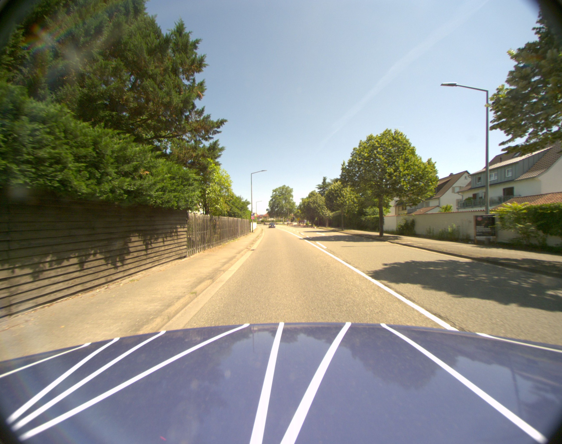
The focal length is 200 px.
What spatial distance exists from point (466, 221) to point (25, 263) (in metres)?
18.0

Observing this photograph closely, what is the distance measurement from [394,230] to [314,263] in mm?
16672

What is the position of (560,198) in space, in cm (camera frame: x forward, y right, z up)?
(2160, 3050, 285)

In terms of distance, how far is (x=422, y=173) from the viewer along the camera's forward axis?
13.2 m

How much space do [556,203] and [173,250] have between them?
30.8 meters

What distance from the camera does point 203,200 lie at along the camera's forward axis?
36.1 ft

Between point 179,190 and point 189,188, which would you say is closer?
point 179,190

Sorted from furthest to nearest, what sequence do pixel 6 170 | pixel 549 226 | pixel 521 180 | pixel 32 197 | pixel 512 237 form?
pixel 521 180 → pixel 512 237 → pixel 549 226 → pixel 32 197 → pixel 6 170

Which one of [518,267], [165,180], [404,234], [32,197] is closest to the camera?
[32,197]

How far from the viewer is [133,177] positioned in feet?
14.1

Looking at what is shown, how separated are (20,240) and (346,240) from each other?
61.2 ft

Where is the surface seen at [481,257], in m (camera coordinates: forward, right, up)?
(9.17, 9.26, -1.53)

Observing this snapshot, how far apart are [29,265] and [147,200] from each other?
2.23 meters

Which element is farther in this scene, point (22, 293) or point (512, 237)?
point (512, 237)

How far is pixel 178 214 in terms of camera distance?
6.55 m

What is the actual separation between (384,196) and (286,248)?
929 cm

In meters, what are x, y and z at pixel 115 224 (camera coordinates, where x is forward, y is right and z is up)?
(4.78, -4.03, -0.01)

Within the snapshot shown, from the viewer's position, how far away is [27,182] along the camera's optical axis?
2.70 meters

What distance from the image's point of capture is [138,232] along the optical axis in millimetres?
5476

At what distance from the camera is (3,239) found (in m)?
2.89

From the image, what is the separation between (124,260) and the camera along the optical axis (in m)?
5.06

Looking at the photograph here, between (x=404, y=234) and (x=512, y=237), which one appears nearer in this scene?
(x=512, y=237)

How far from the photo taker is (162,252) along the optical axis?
650 centimetres
